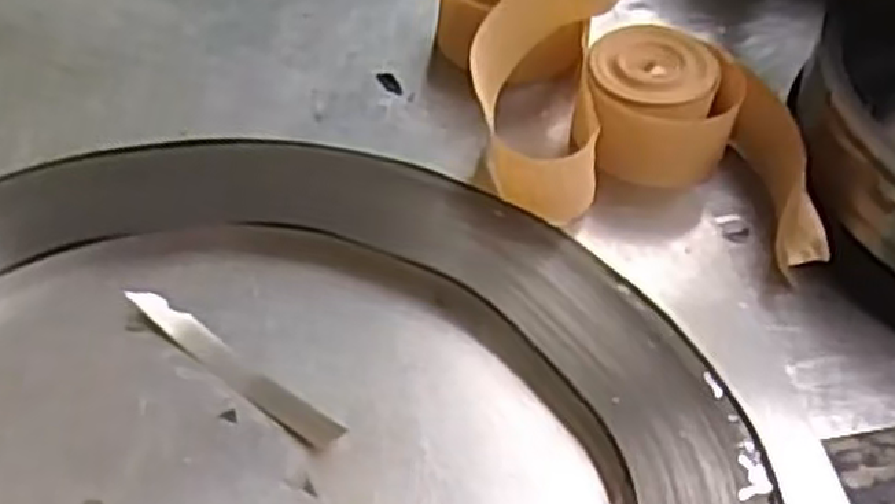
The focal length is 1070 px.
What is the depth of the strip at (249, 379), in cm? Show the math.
Edge pixels: (127, 291), (334, 441)
Actual span ≈ 7.7 cm
Span in pixels = √((334 - 127)² + (441 - 291)²) = 256 px
Distance from the camera = focal length × actual span / span in pixels = 1070 × 7.7 / 256 = 32.2 cm
